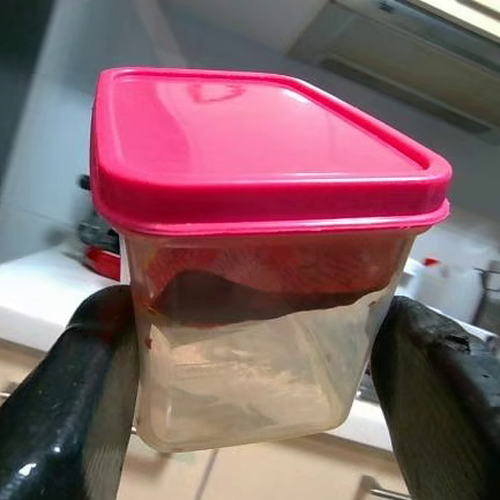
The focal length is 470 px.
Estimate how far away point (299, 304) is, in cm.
8.3
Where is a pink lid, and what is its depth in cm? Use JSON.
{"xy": [259, 146], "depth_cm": 8.2}
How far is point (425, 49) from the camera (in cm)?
83.3
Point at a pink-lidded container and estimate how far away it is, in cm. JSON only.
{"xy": [252, 266], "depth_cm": 7.5}
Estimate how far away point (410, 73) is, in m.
0.915
